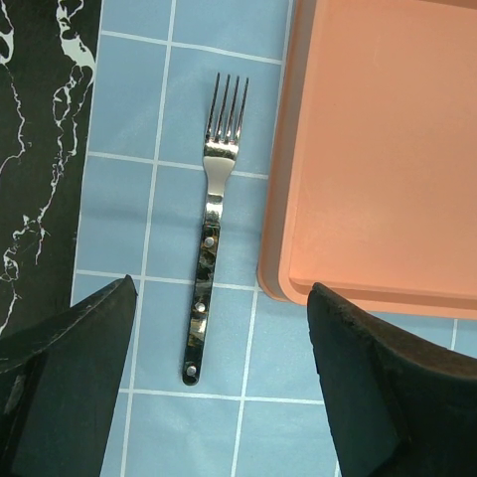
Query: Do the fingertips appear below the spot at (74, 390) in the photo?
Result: No.
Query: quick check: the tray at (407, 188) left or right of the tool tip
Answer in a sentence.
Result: Compared with the jaws, the tray is off to the right.
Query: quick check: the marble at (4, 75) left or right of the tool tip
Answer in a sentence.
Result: Compared with the jaws, the marble at (4, 75) is off to the left.
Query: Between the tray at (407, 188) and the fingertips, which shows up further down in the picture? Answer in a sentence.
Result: The fingertips are further down in the picture.
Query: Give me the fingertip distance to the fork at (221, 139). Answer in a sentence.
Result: Measured at the fingertips, my distance to the fork is 15.1 centimeters.
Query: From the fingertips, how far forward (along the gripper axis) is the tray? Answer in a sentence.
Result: The tray lies ahead of the gripper tips, along the gripper axis, by 12.9 centimeters.
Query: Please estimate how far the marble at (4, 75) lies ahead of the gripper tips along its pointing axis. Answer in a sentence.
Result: Projected onto the approach axis, the distance from the fingertips to the marble at (4, 75) comes to 16.5 centimeters.
